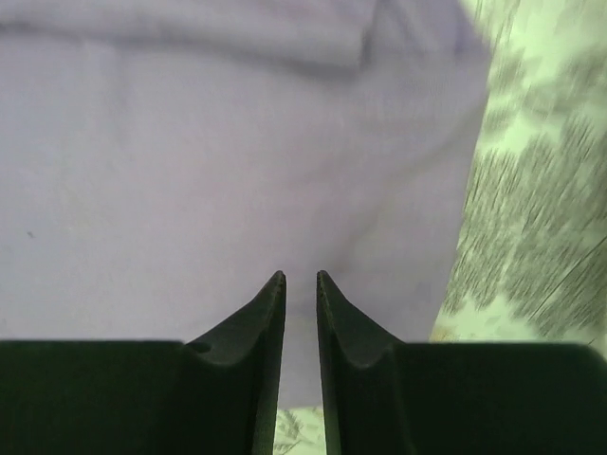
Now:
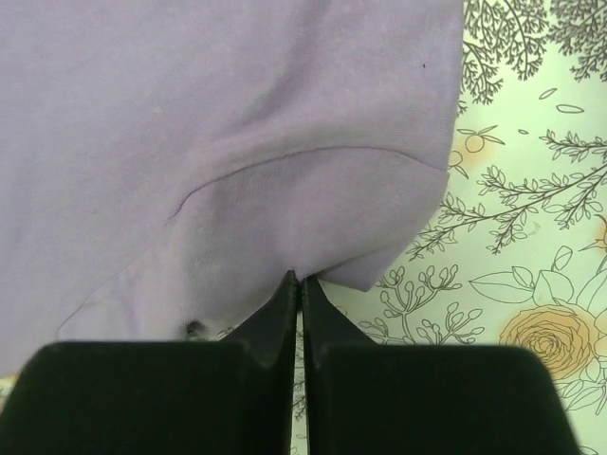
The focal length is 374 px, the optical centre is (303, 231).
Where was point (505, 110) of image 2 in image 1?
[464, 321]
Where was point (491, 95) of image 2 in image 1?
[457, 310]
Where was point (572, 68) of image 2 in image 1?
[511, 310]
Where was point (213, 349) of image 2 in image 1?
on the gripper
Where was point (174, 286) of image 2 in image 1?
hidden
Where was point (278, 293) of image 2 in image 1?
on the gripper
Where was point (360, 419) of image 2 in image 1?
on the gripper
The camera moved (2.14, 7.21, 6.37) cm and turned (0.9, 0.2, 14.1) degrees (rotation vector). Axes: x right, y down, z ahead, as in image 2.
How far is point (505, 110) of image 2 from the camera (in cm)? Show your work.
Same point in image 1: (464, 321)
Lens distortion: small
Corrected for the turn = (464, 321) rotated by (-0.9, -0.2, -14.1) degrees = (481, 285)
Disparity in y = 285 − 110 = 175 px
Pixels from centre = 285 − 231 = 54 px
Depth = (focal length × move down − pixels from centre × move ahead) / disparity = (374 × 7.21 − 54 × 6.37) / 175 = (2696.54 − 343.98) / 175 = 2352.56 / 175 = 13.4 cm
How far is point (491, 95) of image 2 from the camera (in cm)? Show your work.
Same point in image 1: (457, 310)
Lens distortion: small
Corrected for the turn = (457, 310) rotated by (-0.9, -0.2, -14.1) degrees = (471, 276)
Disparity in y = 276 − 95 = 181 px
Pixels from centre = 276 − 231 = 45 px
Depth = (focal length × move down − pixels from centre × move ahead) / disparity = (374 × 7.21 − 45 × 6.37) / 181 = (2696.54 − 286.65) / 181 = 2409.89 / 181 = 13.3 cm
